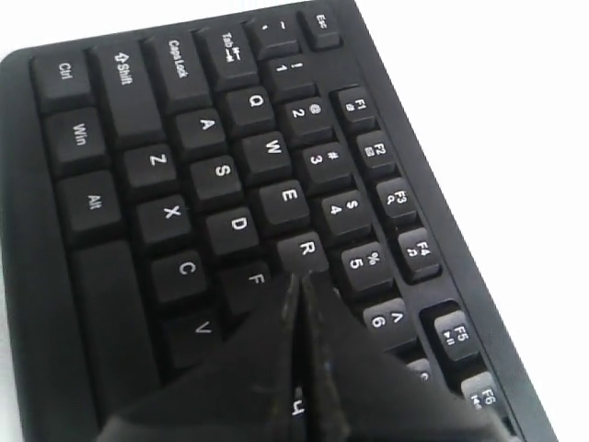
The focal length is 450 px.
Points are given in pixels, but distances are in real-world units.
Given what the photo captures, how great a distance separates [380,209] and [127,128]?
8.9 centimetres

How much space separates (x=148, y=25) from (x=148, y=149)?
0.069 metres

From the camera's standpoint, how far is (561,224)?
0.191 metres

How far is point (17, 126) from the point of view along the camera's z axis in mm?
150

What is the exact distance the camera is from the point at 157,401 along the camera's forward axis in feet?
0.192

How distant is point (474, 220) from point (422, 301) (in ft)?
0.177

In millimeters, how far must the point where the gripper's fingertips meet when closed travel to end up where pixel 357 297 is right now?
31

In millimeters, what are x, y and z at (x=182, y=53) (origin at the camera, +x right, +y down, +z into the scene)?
(-40, -53, 164)

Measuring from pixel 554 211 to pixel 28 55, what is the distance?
212 millimetres

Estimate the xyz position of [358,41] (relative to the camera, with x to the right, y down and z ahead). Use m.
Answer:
(0.026, -0.064, 0.181)

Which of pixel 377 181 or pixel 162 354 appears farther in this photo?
pixel 377 181

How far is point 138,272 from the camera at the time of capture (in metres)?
0.138

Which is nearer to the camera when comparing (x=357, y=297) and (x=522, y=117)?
(x=357, y=297)

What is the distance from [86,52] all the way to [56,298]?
0.282ft

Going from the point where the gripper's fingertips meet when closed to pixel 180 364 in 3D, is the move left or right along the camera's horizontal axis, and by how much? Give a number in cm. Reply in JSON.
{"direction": "left", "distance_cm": 3.3}

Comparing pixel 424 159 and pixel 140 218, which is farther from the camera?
pixel 424 159

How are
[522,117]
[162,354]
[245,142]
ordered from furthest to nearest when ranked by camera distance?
[522,117] → [245,142] → [162,354]

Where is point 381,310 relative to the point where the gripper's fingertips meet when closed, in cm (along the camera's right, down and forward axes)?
(2.6, 0.0, 2.2)

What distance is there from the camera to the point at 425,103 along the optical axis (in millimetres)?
200

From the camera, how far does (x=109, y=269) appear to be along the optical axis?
13.5 centimetres

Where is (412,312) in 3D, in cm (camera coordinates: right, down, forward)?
(3.8, 3.5, 14.6)

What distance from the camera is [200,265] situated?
5.49 inches

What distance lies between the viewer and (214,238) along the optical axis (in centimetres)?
14.2

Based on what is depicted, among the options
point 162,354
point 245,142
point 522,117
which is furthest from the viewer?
point 522,117

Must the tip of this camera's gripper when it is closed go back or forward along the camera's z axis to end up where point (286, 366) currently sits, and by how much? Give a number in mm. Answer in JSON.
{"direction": "back", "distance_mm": 48}

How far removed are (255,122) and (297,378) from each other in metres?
0.088

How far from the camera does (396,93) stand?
174 millimetres
